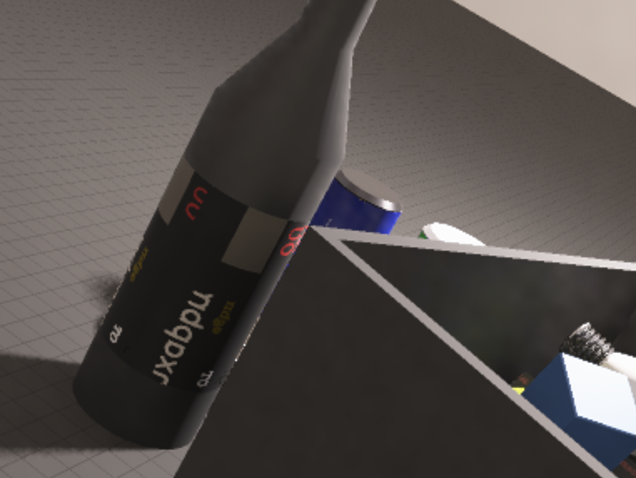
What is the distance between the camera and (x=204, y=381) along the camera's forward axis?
0.66 meters

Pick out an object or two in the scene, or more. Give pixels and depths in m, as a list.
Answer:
- bottle [236, 209]: 0.615 m
- block [588, 406]: 0.609 m

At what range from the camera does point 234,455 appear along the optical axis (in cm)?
58.7

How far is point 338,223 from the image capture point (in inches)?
32.06

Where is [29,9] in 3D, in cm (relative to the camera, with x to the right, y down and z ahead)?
(-31.4, -25.0, 133.8)

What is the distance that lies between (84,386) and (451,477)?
243mm

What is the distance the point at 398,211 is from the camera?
820 millimetres

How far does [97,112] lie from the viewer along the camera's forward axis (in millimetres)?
1135

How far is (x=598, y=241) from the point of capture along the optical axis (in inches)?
66.91

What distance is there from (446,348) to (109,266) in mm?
389

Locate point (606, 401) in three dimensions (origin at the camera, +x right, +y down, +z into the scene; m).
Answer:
(0.146, 0.083, 0.619)

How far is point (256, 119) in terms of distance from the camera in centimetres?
60.4

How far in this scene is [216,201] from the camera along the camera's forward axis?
616 mm
